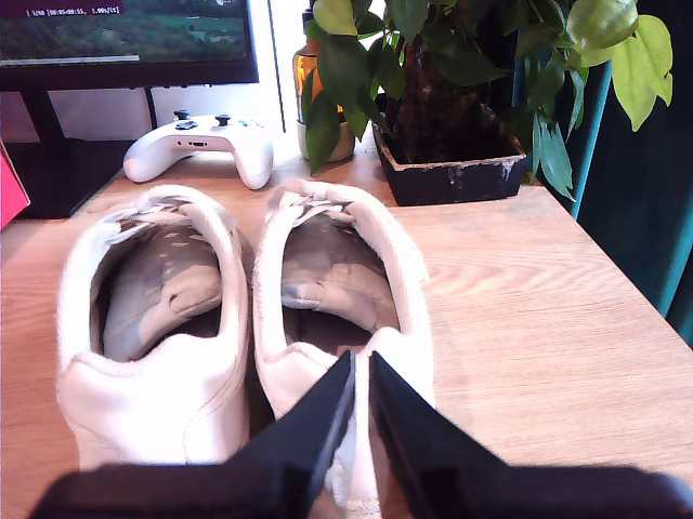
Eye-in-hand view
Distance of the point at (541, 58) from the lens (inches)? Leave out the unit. 15.9
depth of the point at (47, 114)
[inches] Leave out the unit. 21.2
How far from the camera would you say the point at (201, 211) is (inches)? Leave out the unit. 10.1
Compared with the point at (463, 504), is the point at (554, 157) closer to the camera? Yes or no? no
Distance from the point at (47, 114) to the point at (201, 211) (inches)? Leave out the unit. 15.8
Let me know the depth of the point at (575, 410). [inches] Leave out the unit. 10.3
